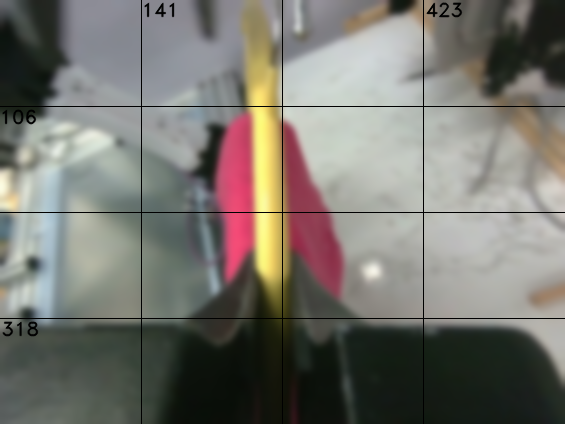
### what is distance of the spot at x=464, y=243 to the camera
48.9 cm

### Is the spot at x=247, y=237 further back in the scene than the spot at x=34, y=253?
no

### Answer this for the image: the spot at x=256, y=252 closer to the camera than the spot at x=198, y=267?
yes

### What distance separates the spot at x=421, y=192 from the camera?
53.8 cm

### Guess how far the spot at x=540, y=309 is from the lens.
43.1 cm

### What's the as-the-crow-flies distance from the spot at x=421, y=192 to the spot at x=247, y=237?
41.0 cm

